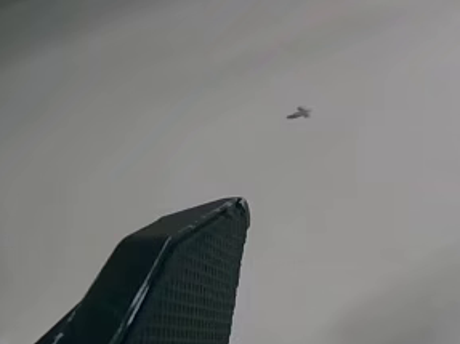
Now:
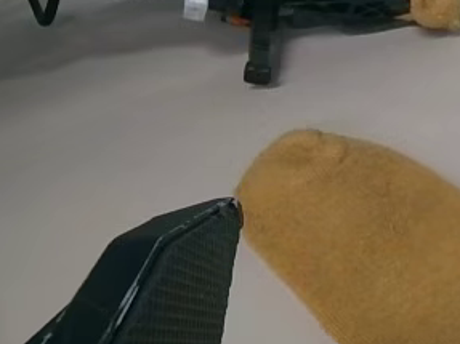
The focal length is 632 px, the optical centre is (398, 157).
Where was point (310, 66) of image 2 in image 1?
out of view
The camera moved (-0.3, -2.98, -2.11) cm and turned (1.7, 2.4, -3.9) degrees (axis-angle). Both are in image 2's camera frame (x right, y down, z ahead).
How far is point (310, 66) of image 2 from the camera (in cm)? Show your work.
Same point in image 1: out of view, so can't triangulate
Depth by eye ≈ 32.2 cm
